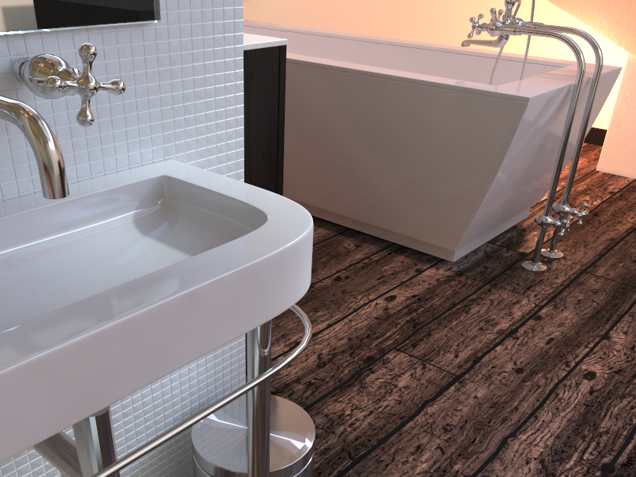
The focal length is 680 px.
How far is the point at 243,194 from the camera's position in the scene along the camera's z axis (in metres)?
0.86

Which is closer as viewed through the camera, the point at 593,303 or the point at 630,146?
the point at 593,303

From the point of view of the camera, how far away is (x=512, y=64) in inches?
107

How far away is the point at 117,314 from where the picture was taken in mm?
571

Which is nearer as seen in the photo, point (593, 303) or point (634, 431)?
point (634, 431)

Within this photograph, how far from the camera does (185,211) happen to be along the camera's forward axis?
2.98ft

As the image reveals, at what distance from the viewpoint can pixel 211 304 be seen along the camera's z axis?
0.65 m

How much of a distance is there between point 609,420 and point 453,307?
616mm

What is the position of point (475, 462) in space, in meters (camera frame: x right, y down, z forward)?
(0.36, 0.51, 1.54)

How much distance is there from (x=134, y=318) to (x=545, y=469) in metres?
1.25

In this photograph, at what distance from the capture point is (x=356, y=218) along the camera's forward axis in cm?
259

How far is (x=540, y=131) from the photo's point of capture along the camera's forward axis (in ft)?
7.29

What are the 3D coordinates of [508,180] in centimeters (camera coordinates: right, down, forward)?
(63, -19, 227)

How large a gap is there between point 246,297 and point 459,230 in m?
1.72

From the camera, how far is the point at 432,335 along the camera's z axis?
6.63 feet

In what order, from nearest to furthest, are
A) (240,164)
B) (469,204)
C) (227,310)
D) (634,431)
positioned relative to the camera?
1. (227,310)
2. (240,164)
3. (634,431)
4. (469,204)

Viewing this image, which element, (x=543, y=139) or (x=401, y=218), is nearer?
(x=543, y=139)

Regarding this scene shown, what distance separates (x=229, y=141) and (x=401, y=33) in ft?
12.9

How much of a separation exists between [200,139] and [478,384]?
112 centimetres

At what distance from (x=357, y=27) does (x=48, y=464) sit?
4.40 metres

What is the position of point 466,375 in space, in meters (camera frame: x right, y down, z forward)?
(0.40, 0.37, 1.84)

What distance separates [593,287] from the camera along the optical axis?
2356 millimetres

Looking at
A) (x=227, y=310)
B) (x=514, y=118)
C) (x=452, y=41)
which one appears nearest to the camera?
(x=227, y=310)
